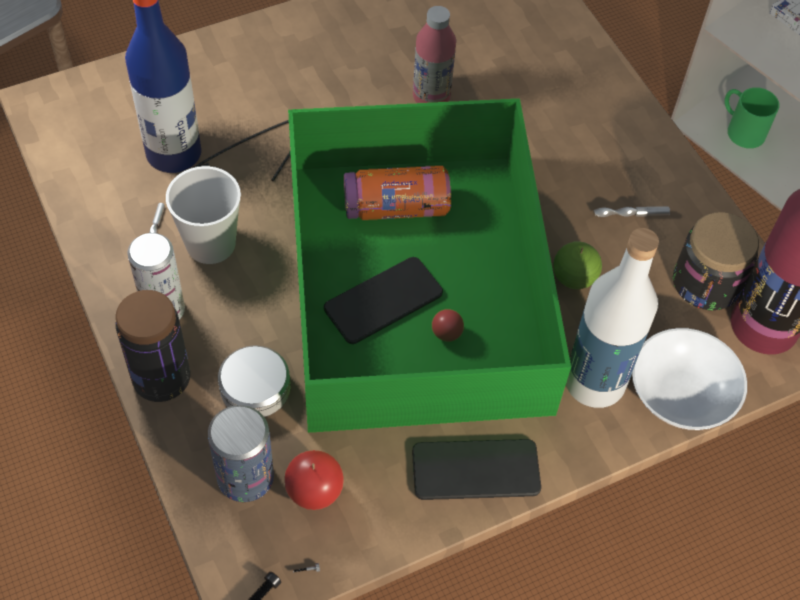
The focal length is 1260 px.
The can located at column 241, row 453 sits 1.35 m from the camera.
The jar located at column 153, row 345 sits 1.40 m from the camera.
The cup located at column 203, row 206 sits 1.63 m from the camera.
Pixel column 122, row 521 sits 2.21 m from the camera.
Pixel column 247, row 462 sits 1.36 m from the camera.
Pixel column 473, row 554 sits 2.20 m from the camera.
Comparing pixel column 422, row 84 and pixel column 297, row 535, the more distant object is pixel column 422, row 84.
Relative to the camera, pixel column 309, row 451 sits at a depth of 1.43 m.
